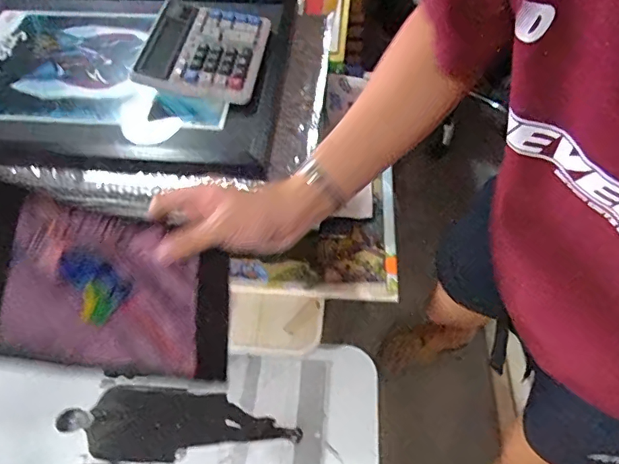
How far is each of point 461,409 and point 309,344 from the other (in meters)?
0.797

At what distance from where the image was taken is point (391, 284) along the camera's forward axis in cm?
65.9

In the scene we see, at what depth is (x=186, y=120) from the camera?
2.126ft

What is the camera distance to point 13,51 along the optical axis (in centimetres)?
76.7

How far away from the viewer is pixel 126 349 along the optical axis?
14.69 inches

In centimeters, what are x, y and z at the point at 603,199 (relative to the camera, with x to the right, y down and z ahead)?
(20.1, -2.2, 34.2)

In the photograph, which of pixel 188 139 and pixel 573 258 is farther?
pixel 188 139

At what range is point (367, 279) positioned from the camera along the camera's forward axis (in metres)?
0.665

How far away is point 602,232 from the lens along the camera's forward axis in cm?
36.6

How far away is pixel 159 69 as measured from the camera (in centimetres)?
66.4

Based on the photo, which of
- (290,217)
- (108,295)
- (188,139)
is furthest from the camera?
(188,139)

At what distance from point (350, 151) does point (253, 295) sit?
279 mm

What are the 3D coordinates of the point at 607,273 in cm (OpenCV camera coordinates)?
(22.8, 3.1, 38.3)

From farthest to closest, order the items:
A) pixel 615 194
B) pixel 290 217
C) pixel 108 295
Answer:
pixel 290 217 → pixel 108 295 → pixel 615 194

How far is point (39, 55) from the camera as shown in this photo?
0.756 meters

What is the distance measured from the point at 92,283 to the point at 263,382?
13.70 inches

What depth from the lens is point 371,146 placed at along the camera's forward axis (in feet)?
1.463

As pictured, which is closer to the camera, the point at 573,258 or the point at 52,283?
the point at 52,283

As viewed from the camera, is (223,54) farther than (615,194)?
Yes

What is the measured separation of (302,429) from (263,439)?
0.161 ft

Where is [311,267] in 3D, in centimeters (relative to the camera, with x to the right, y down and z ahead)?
(0.3, 4.9, 68.0)

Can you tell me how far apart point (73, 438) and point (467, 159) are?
1213 mm

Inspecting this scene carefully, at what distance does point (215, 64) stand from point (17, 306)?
0.455 m
